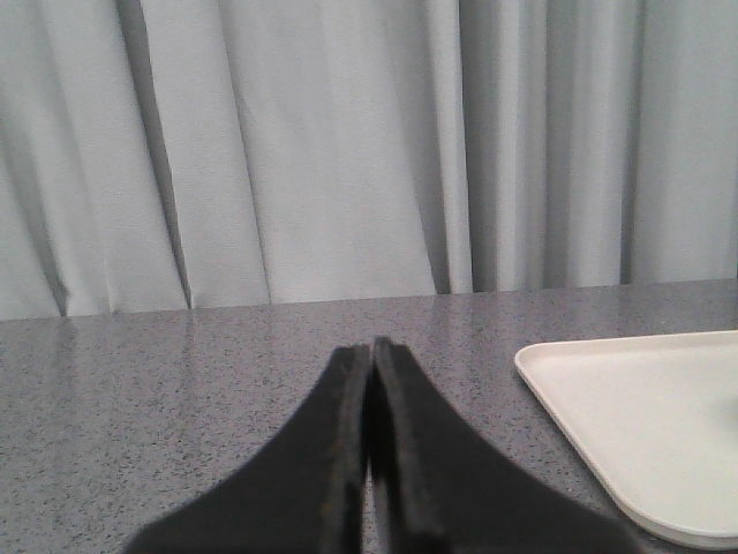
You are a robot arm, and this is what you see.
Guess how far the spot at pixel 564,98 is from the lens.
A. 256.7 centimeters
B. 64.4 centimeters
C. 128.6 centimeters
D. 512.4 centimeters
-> B.
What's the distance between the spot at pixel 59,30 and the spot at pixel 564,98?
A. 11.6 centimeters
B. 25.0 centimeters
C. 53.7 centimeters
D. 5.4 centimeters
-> C.
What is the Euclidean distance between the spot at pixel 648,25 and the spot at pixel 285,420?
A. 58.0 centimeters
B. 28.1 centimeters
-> A.
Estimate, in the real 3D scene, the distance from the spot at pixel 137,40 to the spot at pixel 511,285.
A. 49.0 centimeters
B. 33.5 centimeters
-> A.
